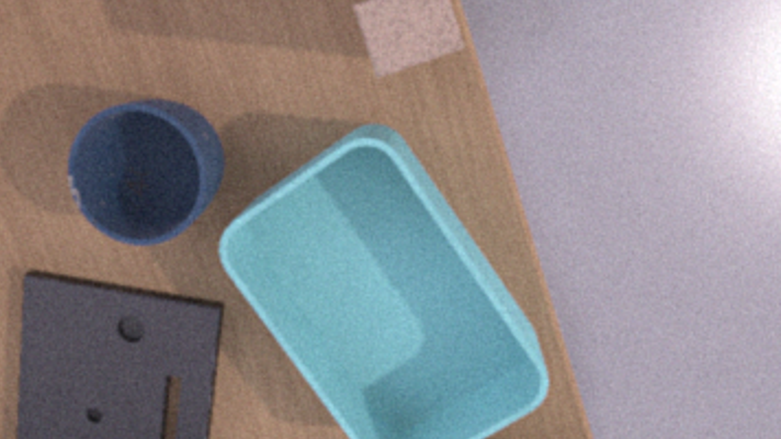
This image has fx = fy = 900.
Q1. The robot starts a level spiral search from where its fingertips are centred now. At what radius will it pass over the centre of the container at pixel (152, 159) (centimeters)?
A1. 7.5 centimeters

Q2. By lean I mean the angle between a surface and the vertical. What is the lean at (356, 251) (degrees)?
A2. 90 deg

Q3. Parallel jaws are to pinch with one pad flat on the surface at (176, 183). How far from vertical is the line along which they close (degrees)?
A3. 0 deg

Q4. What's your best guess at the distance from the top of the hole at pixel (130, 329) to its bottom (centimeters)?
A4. 0.5 centimeters

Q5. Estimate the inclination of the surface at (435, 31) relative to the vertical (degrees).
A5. 90 deg

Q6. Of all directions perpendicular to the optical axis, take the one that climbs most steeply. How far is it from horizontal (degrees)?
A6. 13 deg

